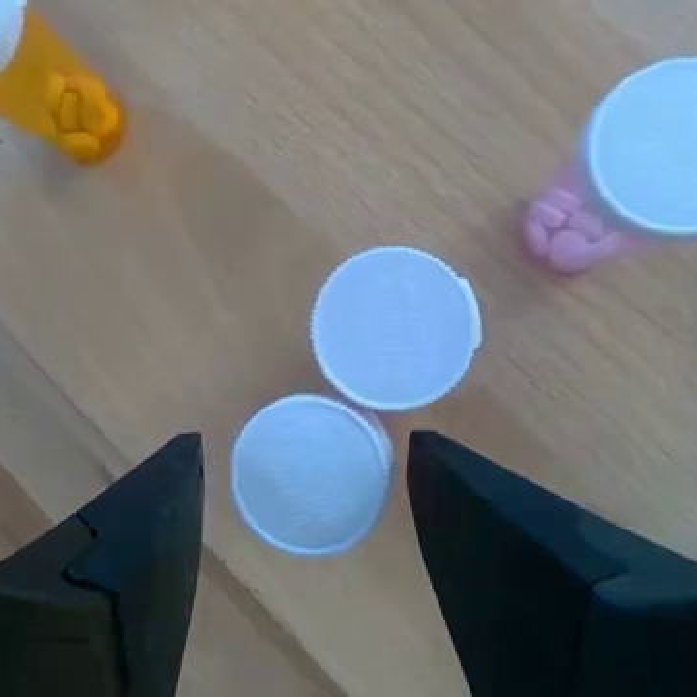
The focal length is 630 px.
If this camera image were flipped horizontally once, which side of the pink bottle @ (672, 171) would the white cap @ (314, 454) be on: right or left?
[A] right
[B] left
A
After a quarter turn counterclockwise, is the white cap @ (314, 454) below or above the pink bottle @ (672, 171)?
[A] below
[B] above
A
